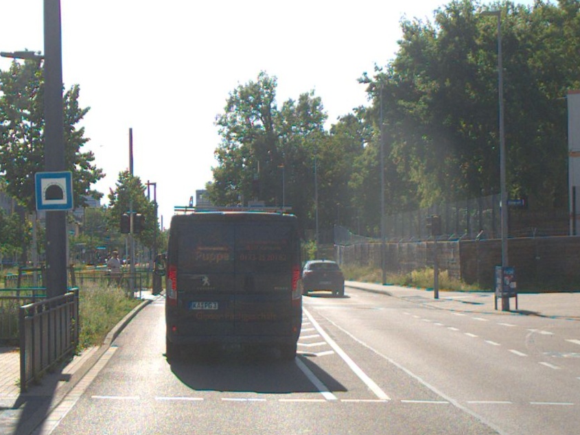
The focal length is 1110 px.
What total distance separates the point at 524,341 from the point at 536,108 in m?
47.1

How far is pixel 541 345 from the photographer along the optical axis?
19.9 meters

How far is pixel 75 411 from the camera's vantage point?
36.2 feet

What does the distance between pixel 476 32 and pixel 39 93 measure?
155 ft

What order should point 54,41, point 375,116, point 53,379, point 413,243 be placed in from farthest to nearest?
point 375,116 > point 413,243 > point 54,41 > point 53,379

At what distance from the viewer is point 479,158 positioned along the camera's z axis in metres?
66.7

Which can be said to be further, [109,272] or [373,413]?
[109,272]

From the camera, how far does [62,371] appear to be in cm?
1489

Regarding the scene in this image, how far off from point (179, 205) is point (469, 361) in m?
5.02

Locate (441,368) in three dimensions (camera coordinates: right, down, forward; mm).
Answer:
(2151, 2053, 15834)

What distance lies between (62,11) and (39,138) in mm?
10581

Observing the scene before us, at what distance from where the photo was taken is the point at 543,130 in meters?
67.9

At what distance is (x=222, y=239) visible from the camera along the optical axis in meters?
15.7

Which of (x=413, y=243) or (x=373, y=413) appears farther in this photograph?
(x=413, y=243)

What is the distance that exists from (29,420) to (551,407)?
5579 millimetres

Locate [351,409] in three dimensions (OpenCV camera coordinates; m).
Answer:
(0.65, 1.93, 11.66)

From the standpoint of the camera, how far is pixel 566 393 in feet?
43.8

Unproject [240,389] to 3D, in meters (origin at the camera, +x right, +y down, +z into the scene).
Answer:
(-0.60, 1.96, 13.19)

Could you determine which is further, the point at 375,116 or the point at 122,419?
the point at 375,116

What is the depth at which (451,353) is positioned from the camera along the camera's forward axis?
718 inches

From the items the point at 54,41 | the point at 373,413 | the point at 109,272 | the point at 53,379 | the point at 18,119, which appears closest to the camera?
the point at 373,413

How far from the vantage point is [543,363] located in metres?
16.8

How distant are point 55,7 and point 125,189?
3917 centimetres
